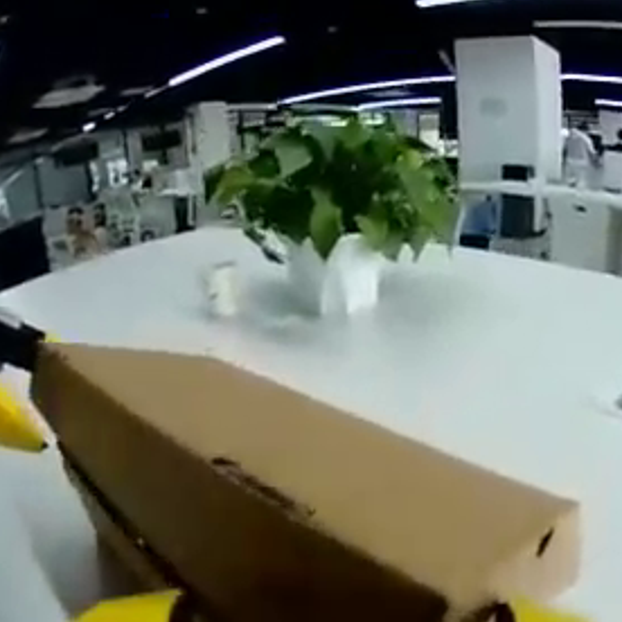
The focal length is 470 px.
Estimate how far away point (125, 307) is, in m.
0.883
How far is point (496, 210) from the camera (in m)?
3.895
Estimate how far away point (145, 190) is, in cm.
548.3
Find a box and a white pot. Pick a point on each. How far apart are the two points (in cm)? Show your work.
Box: pixel (350, 555), depth ~ 10.5 cm
White pot: pixel (341, 285), depth ~ 70.5 cm
Difference across the image ~ 18.5 cm
Depth difference = 70.5 - 10.5 = 60.0 cm
Total distance = sqrt(difference across the image**2 + depth difference**2) = sqrt(18.5**2 + 60.0**2) = 62.8 cm
